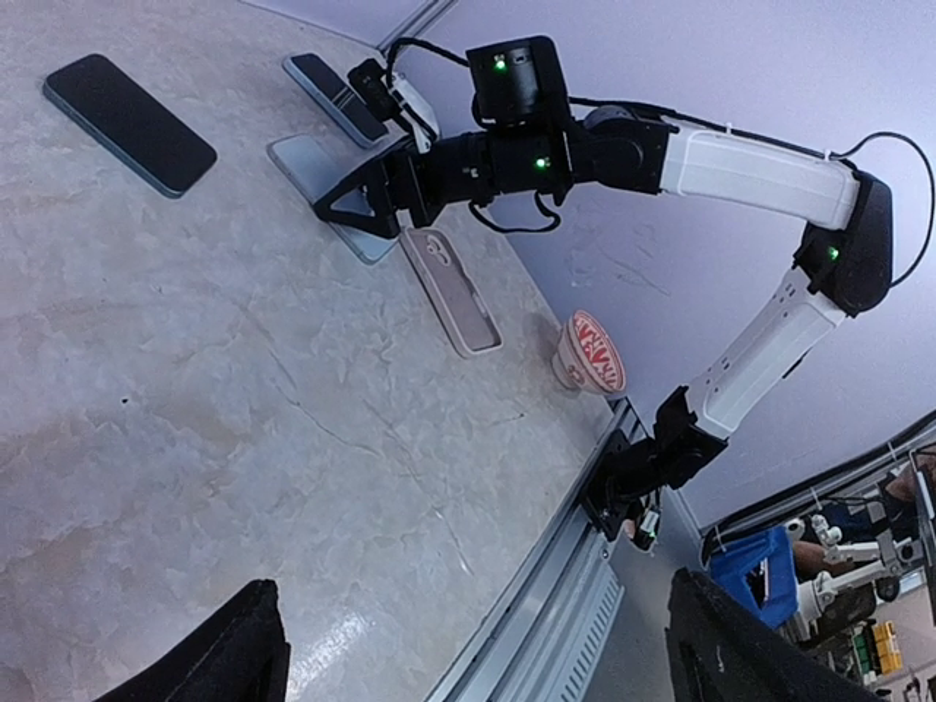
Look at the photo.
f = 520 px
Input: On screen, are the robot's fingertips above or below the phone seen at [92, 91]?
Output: Below.
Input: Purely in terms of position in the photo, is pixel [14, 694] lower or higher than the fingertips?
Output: Lower.
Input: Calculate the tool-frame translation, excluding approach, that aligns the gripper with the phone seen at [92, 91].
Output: Left by 0.272 metres; up by 0.137 metres.
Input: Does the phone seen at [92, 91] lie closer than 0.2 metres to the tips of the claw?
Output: No.
